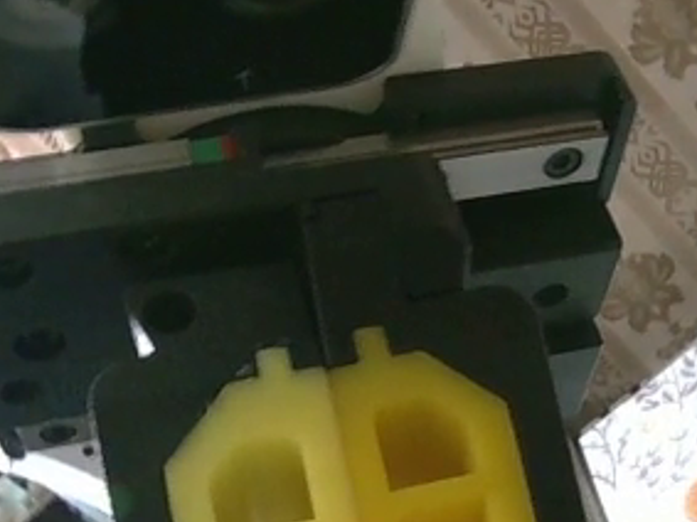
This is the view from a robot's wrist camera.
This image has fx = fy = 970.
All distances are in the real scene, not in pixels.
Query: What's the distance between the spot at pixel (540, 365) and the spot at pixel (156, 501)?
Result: 0.045m
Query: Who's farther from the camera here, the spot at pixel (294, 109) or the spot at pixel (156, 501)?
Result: The spot at pixel (294, 109)
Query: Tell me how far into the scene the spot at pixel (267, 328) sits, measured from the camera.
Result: 0.112m
